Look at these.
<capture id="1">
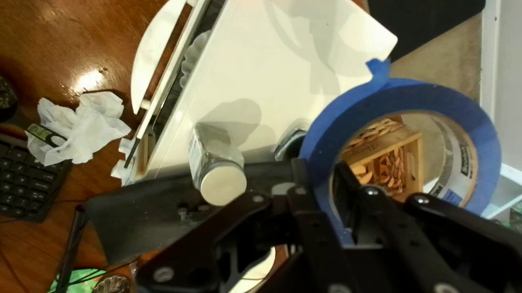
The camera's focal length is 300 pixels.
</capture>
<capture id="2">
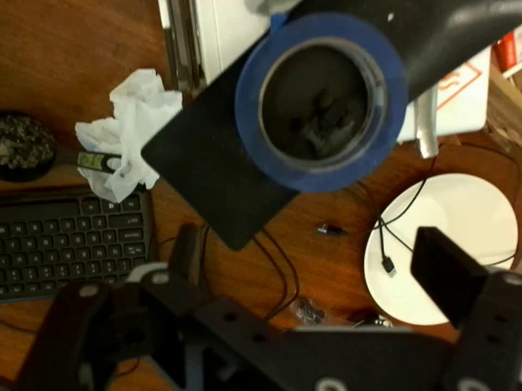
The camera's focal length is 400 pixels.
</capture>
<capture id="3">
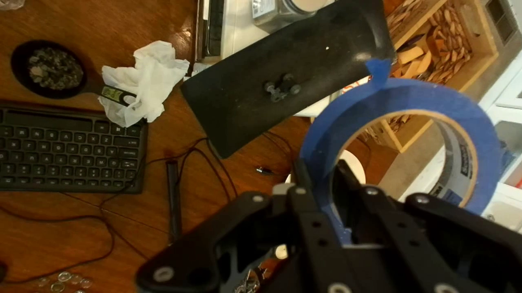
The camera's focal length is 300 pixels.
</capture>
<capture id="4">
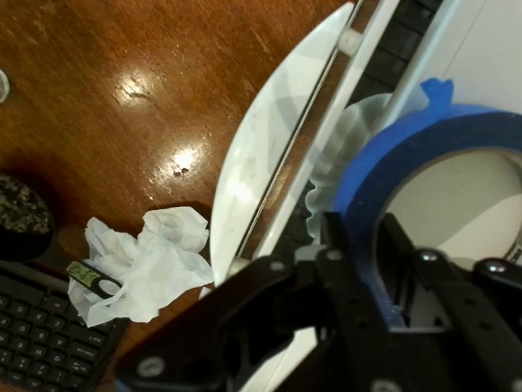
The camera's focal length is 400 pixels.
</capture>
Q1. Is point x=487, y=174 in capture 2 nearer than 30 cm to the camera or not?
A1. no

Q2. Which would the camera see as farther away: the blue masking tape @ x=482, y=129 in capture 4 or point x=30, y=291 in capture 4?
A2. point x=30, y=291 in capture 4

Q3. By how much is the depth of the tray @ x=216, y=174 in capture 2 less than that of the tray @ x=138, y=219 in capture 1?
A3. 7.5 cm

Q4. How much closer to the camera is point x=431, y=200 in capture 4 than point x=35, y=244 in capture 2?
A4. 28.1 cm

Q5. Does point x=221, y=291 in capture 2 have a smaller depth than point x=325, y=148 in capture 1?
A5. no

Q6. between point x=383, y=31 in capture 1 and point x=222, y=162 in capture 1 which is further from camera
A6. point x=383, y=31 in capture 1

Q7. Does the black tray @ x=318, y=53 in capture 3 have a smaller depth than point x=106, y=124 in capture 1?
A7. yes

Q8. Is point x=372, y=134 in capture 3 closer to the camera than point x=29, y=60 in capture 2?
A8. no

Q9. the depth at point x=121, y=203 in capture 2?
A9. about 47.7 cm

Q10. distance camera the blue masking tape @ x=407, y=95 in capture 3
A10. about 14.8 cm

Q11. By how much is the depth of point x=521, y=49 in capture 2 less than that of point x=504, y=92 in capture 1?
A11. 122.4 cm

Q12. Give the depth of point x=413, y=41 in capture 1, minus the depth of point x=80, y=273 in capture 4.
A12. 116.2 cm

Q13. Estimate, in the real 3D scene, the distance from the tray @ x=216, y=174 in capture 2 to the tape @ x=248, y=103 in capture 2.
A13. about 5.5 cm

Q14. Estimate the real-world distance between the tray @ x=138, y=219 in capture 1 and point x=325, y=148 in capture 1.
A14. about 27.3 cm

